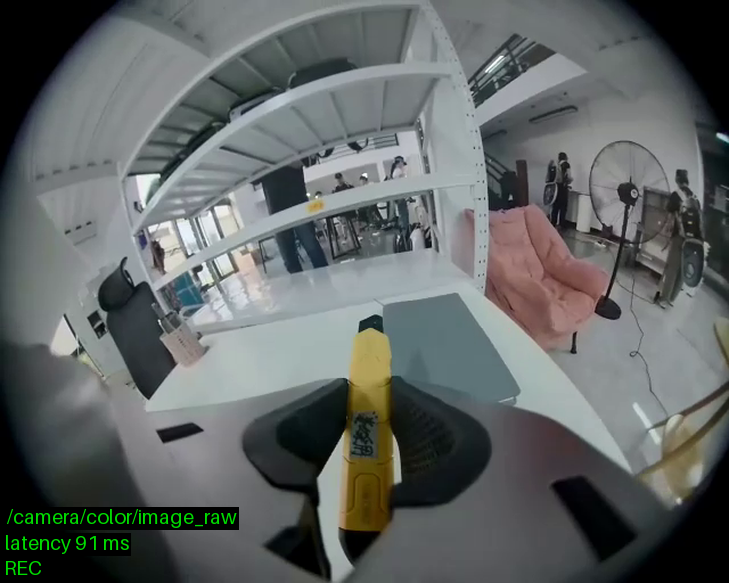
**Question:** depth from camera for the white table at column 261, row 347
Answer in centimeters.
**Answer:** 34.5 centimetres

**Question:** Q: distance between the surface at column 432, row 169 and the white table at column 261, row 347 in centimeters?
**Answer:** 129.8 centimetres

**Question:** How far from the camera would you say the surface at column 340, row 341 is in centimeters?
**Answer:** 32.0 centimetres

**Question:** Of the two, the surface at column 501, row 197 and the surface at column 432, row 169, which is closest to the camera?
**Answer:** the surface at column 432, row 169

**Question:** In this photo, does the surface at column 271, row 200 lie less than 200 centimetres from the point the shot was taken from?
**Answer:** yep

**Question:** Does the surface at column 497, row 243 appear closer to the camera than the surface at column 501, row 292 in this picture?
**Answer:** nope

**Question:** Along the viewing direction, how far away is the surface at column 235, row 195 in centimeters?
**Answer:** 517.6 centimetres

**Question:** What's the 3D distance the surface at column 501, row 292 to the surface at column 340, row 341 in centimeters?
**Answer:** 92.1 centimetres

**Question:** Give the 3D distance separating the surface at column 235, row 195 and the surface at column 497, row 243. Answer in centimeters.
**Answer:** 811.8 centimetres

